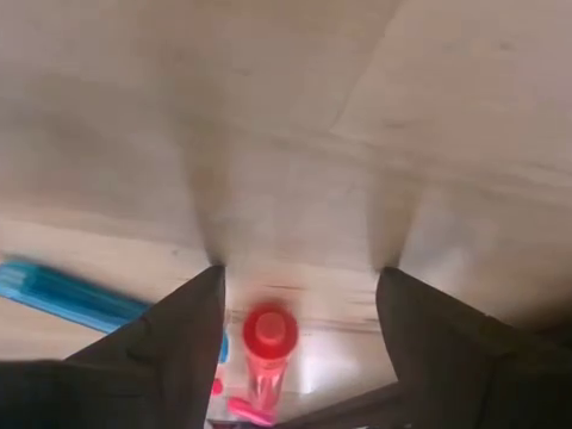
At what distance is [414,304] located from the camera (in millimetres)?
86

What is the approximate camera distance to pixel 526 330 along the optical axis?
14.3 cm

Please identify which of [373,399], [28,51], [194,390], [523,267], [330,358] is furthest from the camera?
[373,399]

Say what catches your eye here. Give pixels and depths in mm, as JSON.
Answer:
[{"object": "red marker", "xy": [268, 356], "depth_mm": 122}, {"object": "blue marker", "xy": [68, 296], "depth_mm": 110}]

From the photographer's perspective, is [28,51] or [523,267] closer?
[28,51]

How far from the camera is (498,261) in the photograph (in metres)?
0.10

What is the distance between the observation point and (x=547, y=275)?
0.354 feet

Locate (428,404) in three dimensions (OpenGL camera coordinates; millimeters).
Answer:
(30, -40, -81)

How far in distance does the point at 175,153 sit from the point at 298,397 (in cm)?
22.5

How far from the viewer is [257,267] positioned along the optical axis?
103 millimetres

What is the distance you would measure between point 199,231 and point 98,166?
0.03m

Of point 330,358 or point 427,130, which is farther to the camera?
point 330,358

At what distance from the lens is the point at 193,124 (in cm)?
6.4

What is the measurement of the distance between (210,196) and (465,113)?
1.92 inches

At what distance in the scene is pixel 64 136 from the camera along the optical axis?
0.07 meters

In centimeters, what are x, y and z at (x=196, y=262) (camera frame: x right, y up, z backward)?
(-2.5, -1.3, -10.4)

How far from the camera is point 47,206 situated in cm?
8.3
